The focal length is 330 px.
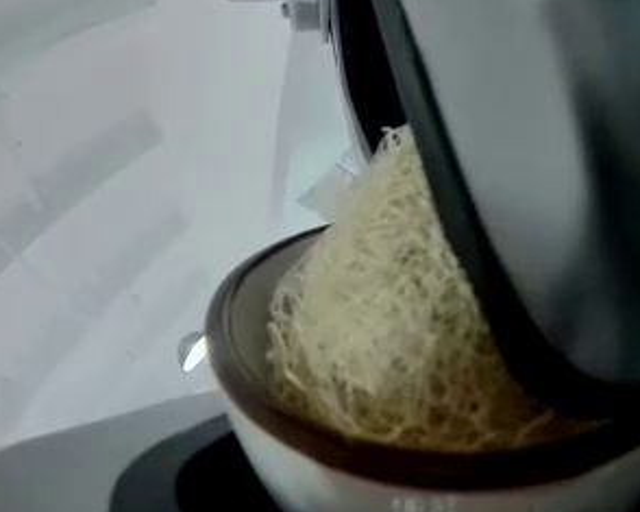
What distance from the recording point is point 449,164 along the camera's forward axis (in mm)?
44

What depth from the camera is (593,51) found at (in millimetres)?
24

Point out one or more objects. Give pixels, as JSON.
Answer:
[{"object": "white cup", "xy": [397, 489]}]

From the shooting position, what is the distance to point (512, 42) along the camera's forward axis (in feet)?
0.097

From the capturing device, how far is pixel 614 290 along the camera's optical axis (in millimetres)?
30

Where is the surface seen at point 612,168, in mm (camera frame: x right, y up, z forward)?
(32, 10, 26)

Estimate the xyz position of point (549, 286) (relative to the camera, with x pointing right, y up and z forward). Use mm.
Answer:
(29, -5, 36)

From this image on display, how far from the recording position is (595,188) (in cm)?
2.8

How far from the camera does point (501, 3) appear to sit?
29 millimetres

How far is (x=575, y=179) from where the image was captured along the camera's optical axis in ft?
0.097

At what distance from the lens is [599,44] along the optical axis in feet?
0.077
